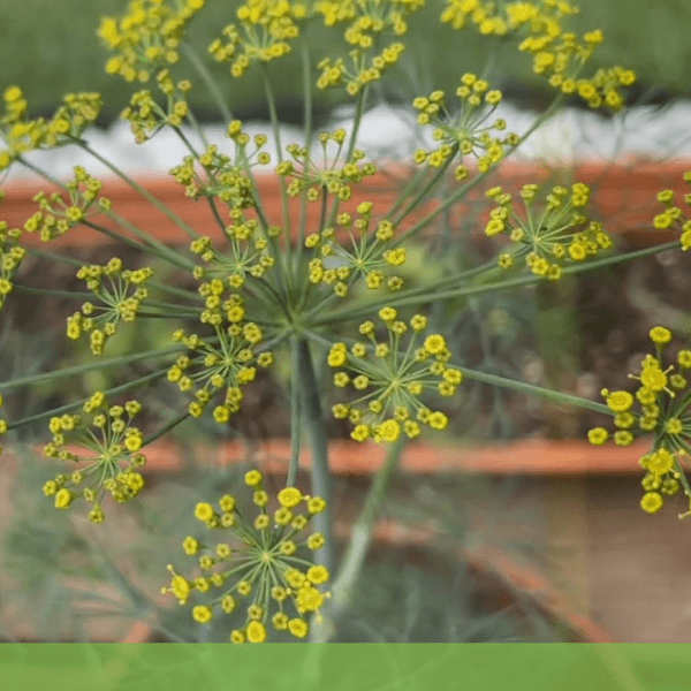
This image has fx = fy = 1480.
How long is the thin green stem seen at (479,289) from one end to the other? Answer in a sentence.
Measured along its longest side, the thin green stem seen at (479,289) is about 7.9 cm.
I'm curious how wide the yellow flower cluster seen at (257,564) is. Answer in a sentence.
From the image, the width of the yellow flower cluster seen at (257,564) is estimated at 3.0 cm.
